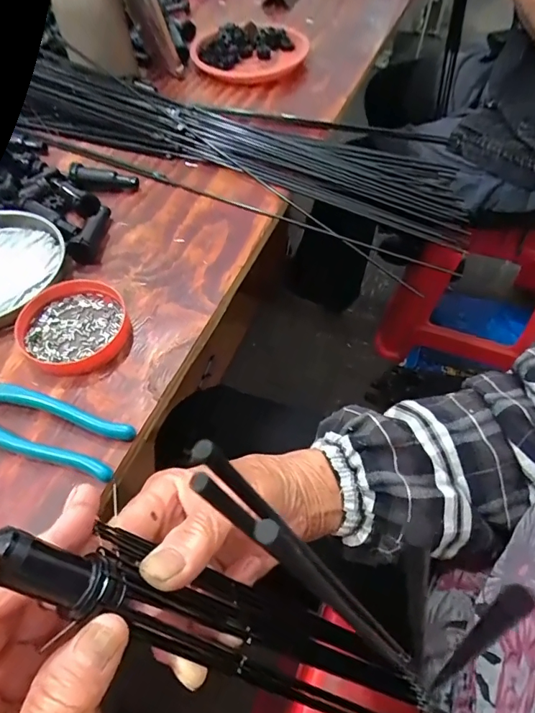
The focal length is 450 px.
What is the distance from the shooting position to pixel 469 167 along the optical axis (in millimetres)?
737

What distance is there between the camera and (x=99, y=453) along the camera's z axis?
0.29 metres

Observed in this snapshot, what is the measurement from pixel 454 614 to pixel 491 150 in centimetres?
68.4

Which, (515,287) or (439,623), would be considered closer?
(439,623)

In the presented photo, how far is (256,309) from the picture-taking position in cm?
135.0

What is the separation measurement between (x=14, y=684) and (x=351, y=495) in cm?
18.5

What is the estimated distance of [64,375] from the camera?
33.2 centimetres

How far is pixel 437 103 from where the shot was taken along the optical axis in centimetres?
112.3

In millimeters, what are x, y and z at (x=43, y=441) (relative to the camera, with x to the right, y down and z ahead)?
(-152, 58, 304)

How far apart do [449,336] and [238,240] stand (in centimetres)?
84.4

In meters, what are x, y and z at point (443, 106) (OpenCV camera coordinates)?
(0.441, -0.627, 1.123)

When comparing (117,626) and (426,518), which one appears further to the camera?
(426,518)

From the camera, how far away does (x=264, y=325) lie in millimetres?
1340

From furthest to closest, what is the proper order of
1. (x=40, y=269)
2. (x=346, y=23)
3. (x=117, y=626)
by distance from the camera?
(x=346, y=23), (x=40, y=269), (x=117, y=626)

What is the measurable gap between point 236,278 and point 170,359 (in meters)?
0.10

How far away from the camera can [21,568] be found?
15.7 cm

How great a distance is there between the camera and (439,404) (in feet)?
1.00

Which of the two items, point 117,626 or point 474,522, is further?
point 474,522

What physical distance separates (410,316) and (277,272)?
40.4 centimetres

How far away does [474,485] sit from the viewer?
0.922ft

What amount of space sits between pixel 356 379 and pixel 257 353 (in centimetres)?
30.1

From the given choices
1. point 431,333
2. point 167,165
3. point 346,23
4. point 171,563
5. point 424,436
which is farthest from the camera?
point 431,333

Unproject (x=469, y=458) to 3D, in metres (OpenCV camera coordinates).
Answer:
(0.127, 0.065, 0.282)
